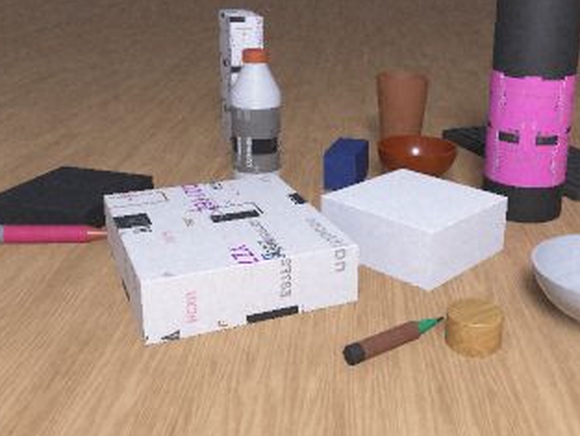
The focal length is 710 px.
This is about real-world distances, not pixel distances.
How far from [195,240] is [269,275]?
0.235ft

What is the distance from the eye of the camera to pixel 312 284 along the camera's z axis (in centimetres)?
55.7

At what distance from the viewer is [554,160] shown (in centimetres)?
70.5

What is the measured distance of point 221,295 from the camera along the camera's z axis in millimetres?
532

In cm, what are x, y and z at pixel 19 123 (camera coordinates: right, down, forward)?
(-40.2, -14.4, 113.0)

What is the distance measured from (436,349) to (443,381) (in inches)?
1.52

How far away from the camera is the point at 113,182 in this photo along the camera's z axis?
30.94 inches

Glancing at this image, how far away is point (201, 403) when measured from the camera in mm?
461

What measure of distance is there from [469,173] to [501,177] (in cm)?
16.4

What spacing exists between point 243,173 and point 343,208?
23.6 centimetres

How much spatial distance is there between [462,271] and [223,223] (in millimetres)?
211

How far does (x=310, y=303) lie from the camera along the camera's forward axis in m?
0.56

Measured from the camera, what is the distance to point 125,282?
0.60 m

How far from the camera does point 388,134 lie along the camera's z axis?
0.94 m

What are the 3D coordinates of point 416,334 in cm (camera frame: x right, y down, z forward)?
(9.1, 8.4, 51.2)

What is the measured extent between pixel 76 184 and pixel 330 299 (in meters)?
0.34

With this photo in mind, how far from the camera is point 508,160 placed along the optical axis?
2.339ft

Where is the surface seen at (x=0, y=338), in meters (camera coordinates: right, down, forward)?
(-0.201, 0.084, 0.542)
